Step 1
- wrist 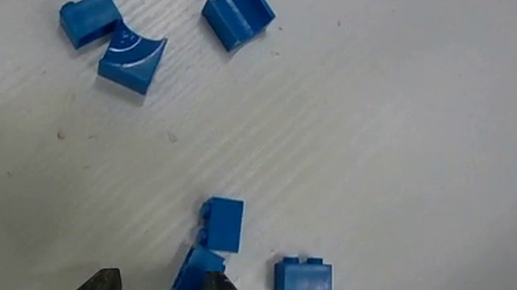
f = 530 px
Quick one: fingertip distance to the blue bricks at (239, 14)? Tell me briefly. I estimate 86 mm.
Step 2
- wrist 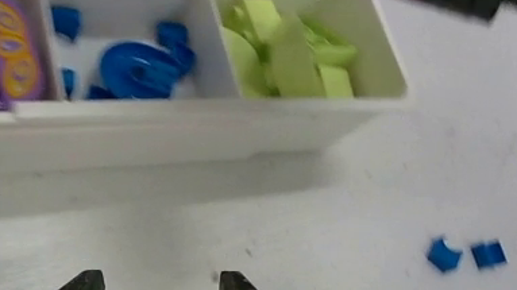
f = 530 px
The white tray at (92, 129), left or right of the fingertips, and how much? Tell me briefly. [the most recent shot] 33 mm left, approximately.
